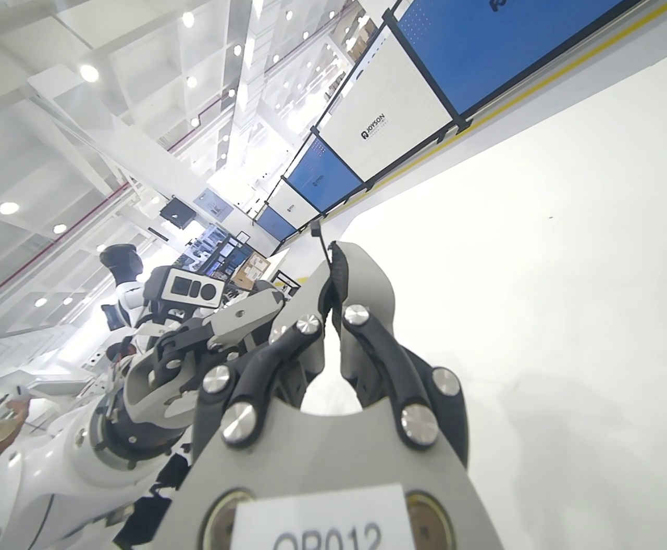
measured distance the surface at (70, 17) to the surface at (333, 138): 15.0 feet
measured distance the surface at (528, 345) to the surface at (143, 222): 24.7 feet
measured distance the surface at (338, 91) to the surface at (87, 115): 15.2 feet
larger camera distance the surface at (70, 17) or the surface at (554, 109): The surface at (70, 17)
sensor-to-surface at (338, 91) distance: 8.1 feet
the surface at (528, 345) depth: 0.6 feet
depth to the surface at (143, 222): 18.8 feet
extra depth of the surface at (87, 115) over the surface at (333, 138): 3.4 feet
